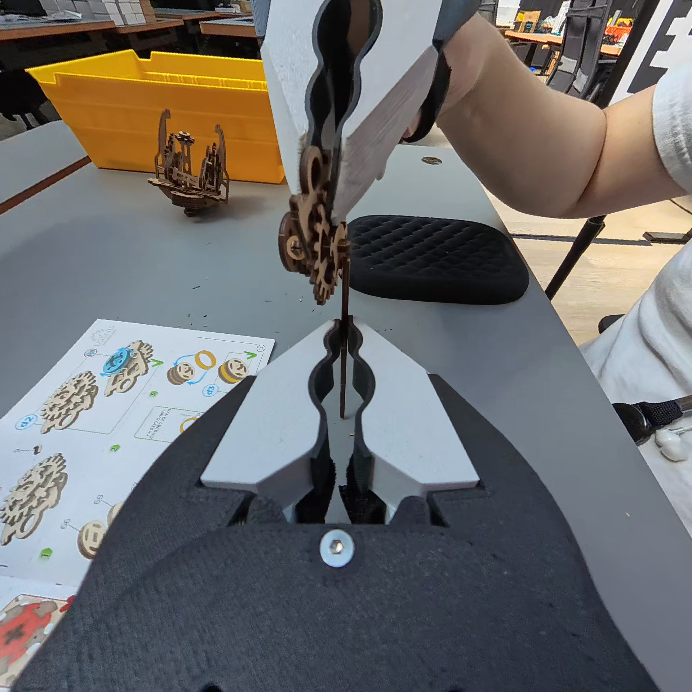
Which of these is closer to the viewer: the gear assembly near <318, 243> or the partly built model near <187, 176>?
the gear assembly
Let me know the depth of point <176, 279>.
roughly 26.6 centimeters
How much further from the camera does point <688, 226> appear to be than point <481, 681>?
roughly 192.4 centimeters
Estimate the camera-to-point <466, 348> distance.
roughly 22.9 centimeters
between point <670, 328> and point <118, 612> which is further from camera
point <670, 328>
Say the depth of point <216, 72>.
roughly 46.6 centimeters
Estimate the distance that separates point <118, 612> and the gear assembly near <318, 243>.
roughly 9.8 centimeters
